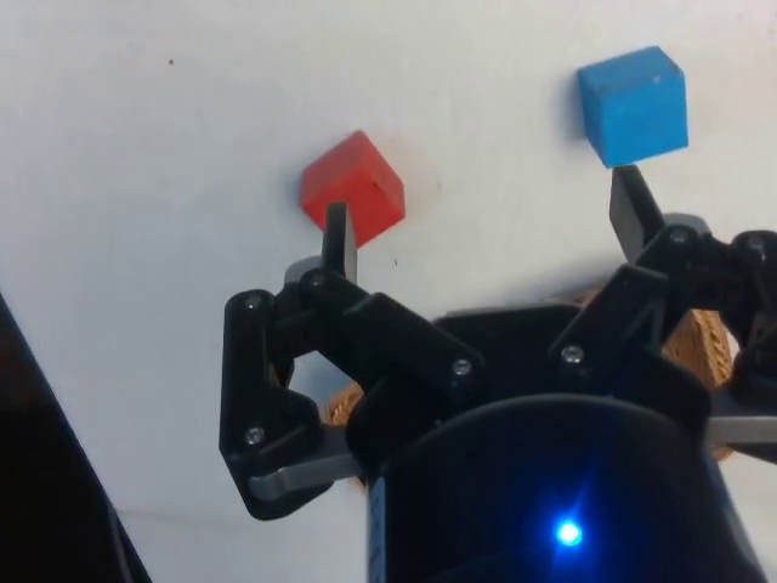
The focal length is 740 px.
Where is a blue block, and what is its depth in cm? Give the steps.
Location: (633, 94)
Edge pixels: (620, 55), (650, 156)
Size in pixels = √((650 - 620)² + (156 - 55)²) = 105 px
Actual size ≈ 6.6 cm
Depth = focal length × actual size / size in pixels = 740 × 6.6 / 105 = 46.5 cm
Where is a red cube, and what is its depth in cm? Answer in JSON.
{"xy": [352, 173], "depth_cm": 45.1}
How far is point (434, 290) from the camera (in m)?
0.566
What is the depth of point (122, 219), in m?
0.520
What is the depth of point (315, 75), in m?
0.465
